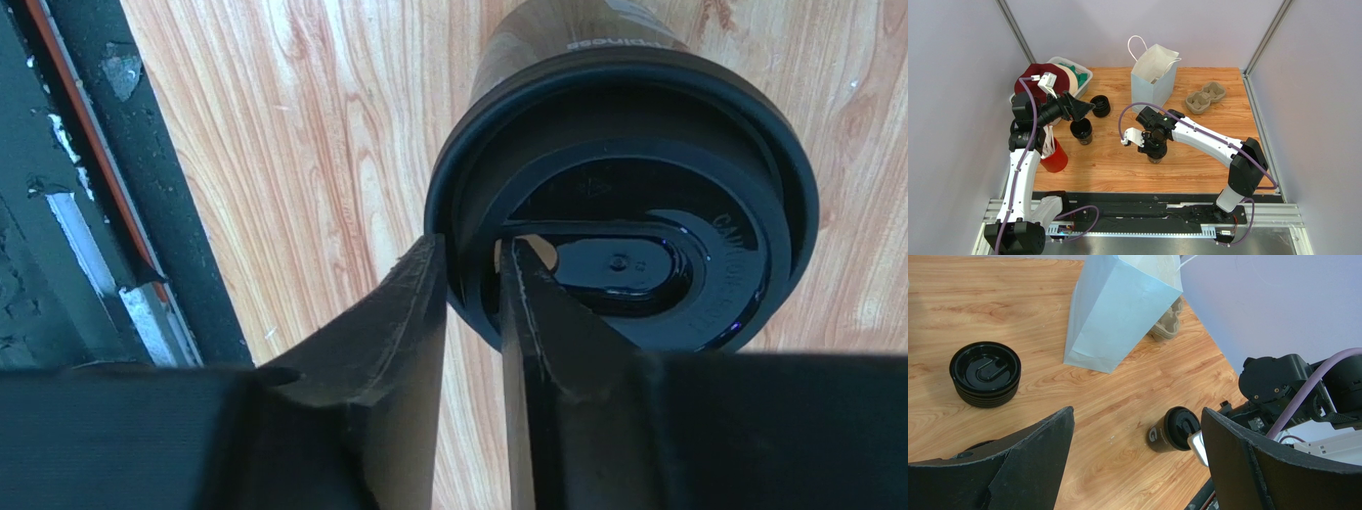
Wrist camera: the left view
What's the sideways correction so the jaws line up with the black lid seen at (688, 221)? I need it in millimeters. 45 right
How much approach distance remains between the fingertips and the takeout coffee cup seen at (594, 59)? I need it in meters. 0.020
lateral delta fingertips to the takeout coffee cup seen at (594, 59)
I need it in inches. 1.0 right
